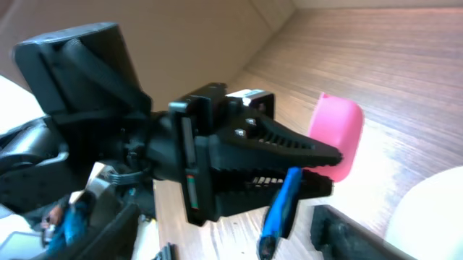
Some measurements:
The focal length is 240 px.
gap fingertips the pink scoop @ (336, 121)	11.1 cm
